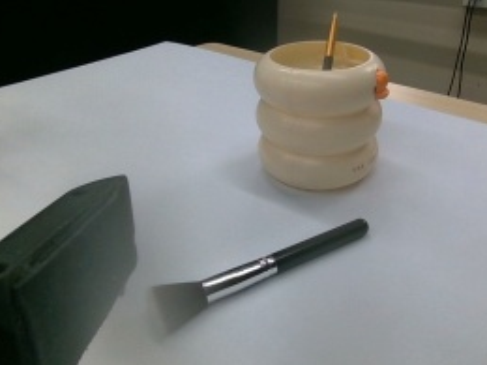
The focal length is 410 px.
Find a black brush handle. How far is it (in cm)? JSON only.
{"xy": [300, 251], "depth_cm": 25.5}
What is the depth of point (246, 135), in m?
0.413
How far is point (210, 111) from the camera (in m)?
0.465
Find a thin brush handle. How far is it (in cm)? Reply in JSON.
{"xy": [231, 279], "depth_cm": 23.5}
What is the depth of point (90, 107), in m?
0.474
